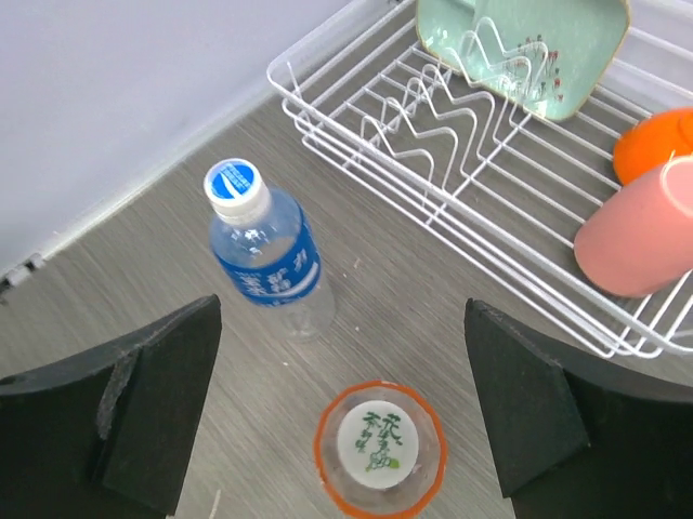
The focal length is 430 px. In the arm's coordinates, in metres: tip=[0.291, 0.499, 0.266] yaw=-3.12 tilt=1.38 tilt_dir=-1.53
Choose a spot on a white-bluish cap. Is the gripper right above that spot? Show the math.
White-bluish cap: at (234, 182)
Where the gripper would land: (369, 416)
Error right in the picture ≈ -0.060 m
Error up in the picture ≈ 0.083 m
Picture right, in the arm's axes = (cos(yaw), sin(yaw)) = (cos(-3.12), sin(-3.12)) = (-1.000, -0.022)
Picture up, in the arm's axes = (-sin(yaw), cos(yaw)) = (0.022, -1.000)
Move = error right · picture right + error up · picture up = -0.060 · (-1.000, -0.022) + 0.083 · (0.022, -1.000) = (0.062, -0.082) m
New position = tip + move = (0.291, 0.499) + (0.062, -0.082) = (0.353, 0.417) m
Length of the move = √(0.062² + (-0.082)²) = 0.103 m
Lined up (within 0.02 m)? 0.103 ≥ 0.02, so no
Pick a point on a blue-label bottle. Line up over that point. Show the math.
Blue-label bottle: at (267, 263)
Where the gripper would land: (369, 416)
Error right in the picture ≈ -0.053 m
Error up in the picture ≈ 0.063 m
Picture right, in the arm's axes = (cos(yaw), sin(yaw)) = (cos(-3.12), sin(-3.12)) = (-1.000, -0.022)
Picture up, in the arm's axes = (-sin(yaw), cos(yaw)) = (0.022, -1.000)
Move = error right · picture right + error up · picture up = -0.053 · (-1.000, -0.022) + 0.063 · (0.022, -1.000) = (0.054, -0.062) m
New position = tip + move = (0.291, 0.499) + (0.054, -0.062) = (0.345, 0.437) m
Length of the move = √(0.054² + (-0.062)²) = 0.082 m
Lined up already (within 0.02 m)? 0.082 ≥ 0.02, so no
